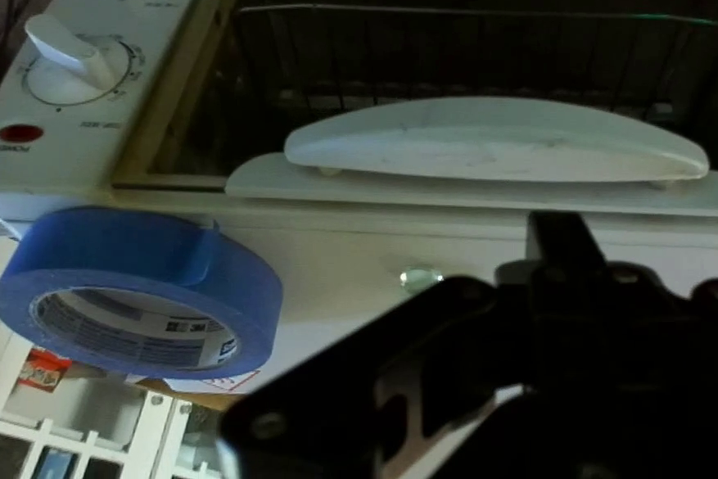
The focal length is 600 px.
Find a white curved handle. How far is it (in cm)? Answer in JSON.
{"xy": [513, 140], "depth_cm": 19.1}
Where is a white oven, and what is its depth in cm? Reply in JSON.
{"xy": [342, 95], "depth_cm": 37.6}
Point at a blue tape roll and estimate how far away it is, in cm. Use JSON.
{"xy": [131, 289], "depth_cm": 21.5}
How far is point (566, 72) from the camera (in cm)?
35.4
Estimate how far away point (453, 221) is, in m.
0.222
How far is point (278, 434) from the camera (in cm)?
8.3
